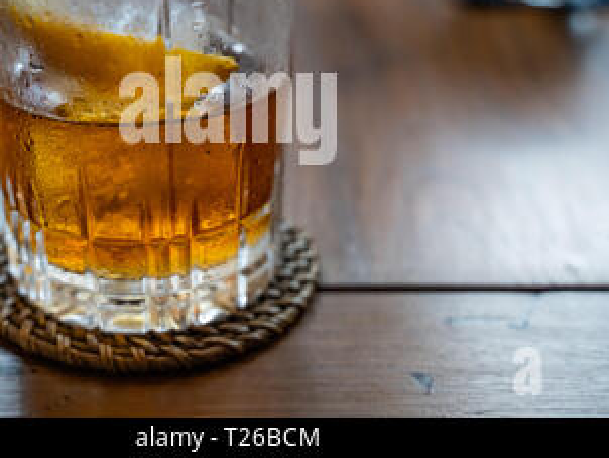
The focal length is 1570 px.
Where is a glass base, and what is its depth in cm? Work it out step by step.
Pixel: (144, 291)
Endpoints: (21, 291), (265, 289)
Size in the image = √((265 − 21)² + (291 − 289)²) = 244 px
Actual size ≈ 6.3 cm
Depth = focal length × actual size ÷ size in the image = 1570 × 6.3 ÷ 244 = 40.5 cm
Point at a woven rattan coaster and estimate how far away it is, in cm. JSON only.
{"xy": [146, 348], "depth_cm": 39.7}
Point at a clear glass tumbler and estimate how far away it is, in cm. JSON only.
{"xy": [73, 103], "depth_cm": 39.0}
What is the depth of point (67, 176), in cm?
39.8
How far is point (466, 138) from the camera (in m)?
0.522
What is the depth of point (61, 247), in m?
0.406
